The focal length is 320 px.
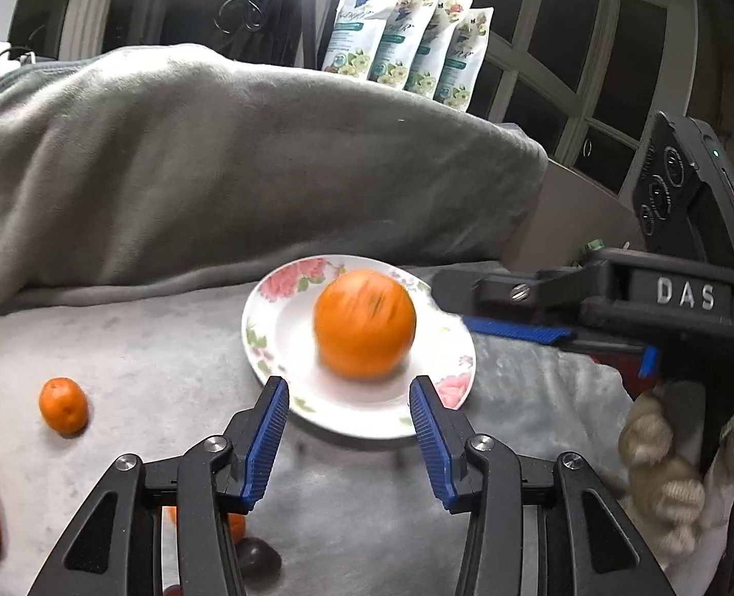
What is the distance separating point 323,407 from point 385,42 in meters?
0.481

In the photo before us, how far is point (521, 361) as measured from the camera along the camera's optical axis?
289 millimetres

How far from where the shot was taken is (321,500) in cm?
15.1

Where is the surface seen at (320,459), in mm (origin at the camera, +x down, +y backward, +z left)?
(98, -171, 27)

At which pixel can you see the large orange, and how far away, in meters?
[365, 323], 0.194 meters

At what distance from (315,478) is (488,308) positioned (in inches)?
5.40

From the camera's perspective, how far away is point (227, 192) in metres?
0.220

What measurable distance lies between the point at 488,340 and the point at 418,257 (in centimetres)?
13.3

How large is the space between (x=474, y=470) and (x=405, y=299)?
146mm

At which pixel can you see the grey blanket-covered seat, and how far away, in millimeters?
[153, 351], 191 millimeters

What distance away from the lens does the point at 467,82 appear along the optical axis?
0.413m

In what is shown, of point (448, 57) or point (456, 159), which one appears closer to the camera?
point (456, 159)

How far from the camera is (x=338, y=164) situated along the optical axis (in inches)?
10.10

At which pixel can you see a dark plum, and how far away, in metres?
(258, 556), 0.105 metres

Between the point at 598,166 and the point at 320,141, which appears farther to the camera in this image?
the point at 598,166

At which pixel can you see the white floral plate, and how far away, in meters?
(275,331), 0.221 meters

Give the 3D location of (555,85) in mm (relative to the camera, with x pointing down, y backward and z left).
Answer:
(-1094, -1126, -989)

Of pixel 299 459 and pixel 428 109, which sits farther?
pixel 428 109

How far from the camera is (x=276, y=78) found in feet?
0.614

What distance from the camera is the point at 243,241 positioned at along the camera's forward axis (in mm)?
264

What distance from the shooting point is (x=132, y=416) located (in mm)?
149

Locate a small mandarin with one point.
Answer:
(63, 405)
